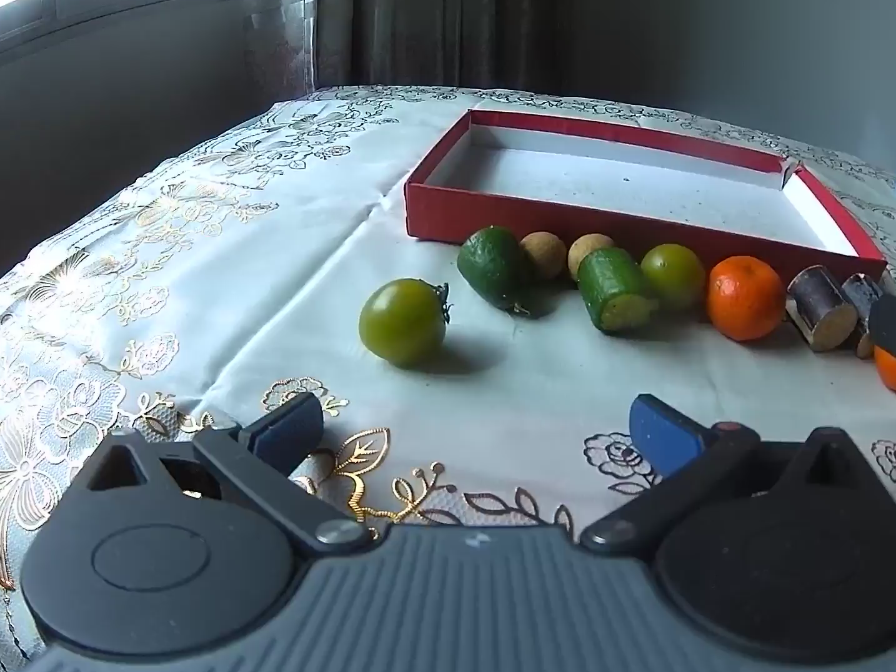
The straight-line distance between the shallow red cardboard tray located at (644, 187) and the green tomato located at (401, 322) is 25.3 cm.
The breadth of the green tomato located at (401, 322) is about 3.3 cm.
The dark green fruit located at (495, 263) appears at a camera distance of 21.2 cm.
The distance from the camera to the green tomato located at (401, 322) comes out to 17.0 cm.
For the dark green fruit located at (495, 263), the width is 3.7 cm.
